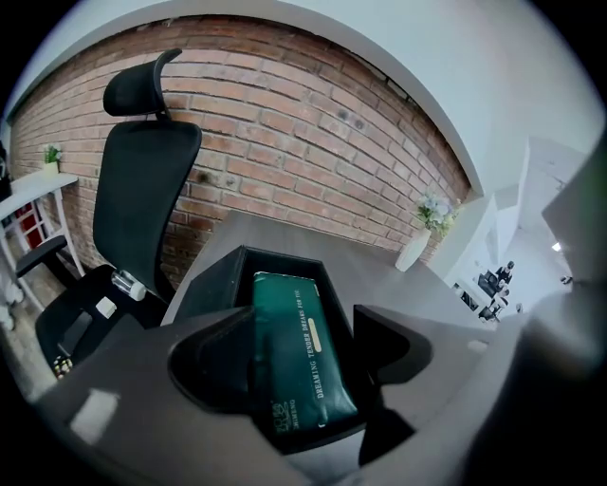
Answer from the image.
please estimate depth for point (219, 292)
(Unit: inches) around 4.8 inches
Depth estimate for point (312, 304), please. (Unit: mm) around 149 millimeters
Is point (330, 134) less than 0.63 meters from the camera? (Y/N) Y
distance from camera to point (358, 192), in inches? around 20.7 inches
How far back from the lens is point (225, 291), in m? around 0.127 meters
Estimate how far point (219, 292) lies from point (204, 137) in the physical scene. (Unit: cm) around 47.1 centimeters
